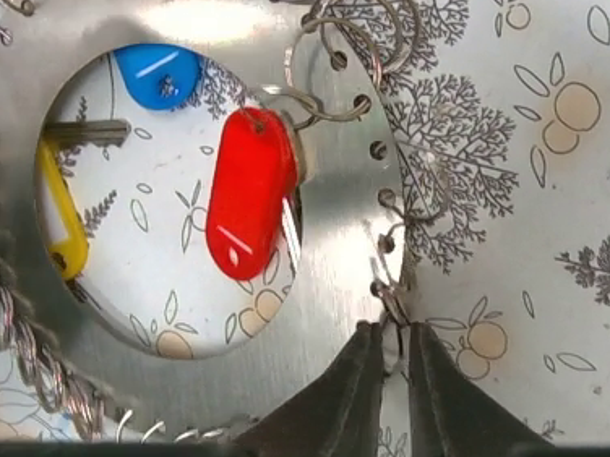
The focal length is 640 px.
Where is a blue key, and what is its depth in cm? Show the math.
Pixel: (163, 73)
Opposite edges: (124, 76), (198, 76)
Span in the image = 198 − 124 = 74 px
Actual span ≈ 2.1 cm
Distance = focal length × actual span ÷ span in the image = 640 × 2.1 ÷ 74 = 18.2 cm
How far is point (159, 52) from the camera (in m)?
0.167
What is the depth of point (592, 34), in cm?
14.0
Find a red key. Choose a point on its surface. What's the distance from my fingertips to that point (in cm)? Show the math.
Where the fingertips would meet: at (393, 340), depth ≈ 14.9 cm
Red key: at (257, 169), depth ≈ 15.9 cm
Forward = object depth − fingertip depth = 15.9 − 14.9 = 1.0 cm
Right of the fingertips ≈ -3.4 cm
Down from the fingertips ≈ -4.1 cm
Distance = √(forward² + right² + down²) = √(1.0² + (-3.4)² + (-4.1)²) = 5.4 cm
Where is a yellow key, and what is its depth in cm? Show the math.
Pixel: (65, 234)
Opposite edges: (39, 145), (76, 274)
Span in the image = √((76 − 39)² + (274 − 145)²) = 134 px
Actual span ≈ 4.0 cm
Distance = focal length × actual span ÷ span in the image = 640 × 4.0 ÷ 134 = 19.1 cm
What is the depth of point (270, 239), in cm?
16.8
